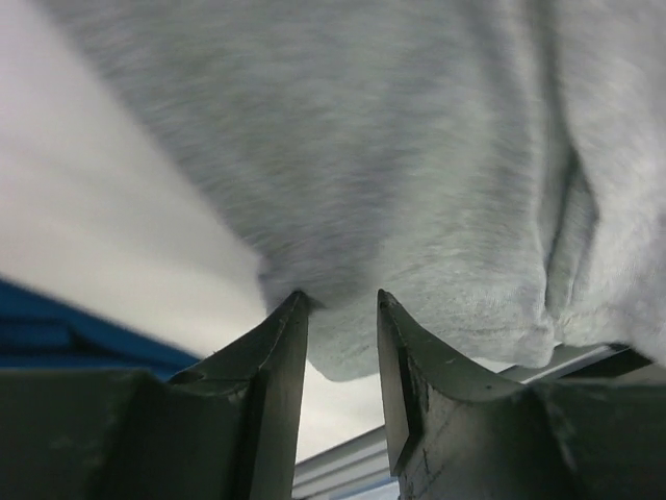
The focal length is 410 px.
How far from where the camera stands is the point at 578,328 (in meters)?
0.191

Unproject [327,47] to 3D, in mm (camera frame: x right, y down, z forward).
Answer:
(-3, -53, 105)

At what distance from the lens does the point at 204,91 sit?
0.112 metres

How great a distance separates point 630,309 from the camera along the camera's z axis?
0.180 m

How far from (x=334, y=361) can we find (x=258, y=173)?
10.5cm

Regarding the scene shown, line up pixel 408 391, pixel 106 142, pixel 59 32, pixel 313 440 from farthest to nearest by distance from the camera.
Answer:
pixel 313 440 > pixel 106 142 > pixel 59 32 > pixel 408 391

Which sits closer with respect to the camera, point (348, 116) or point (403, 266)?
point (348, 116)

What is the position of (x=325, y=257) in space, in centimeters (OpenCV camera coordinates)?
(-0.5, 0.3, 15.4)

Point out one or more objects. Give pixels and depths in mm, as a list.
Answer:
- grey t-shirt [395,135]: 122 mm

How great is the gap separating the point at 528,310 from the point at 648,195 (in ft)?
0.209

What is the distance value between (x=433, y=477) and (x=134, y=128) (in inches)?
4.59

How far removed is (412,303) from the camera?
176mm

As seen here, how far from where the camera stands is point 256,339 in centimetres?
9.8

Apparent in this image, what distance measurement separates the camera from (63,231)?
0.481 feet

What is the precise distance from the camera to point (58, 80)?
108 millimetres

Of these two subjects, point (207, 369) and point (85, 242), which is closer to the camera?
point (207, 369)

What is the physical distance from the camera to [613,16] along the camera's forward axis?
0.097 metres

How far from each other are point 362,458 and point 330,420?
7.5cm
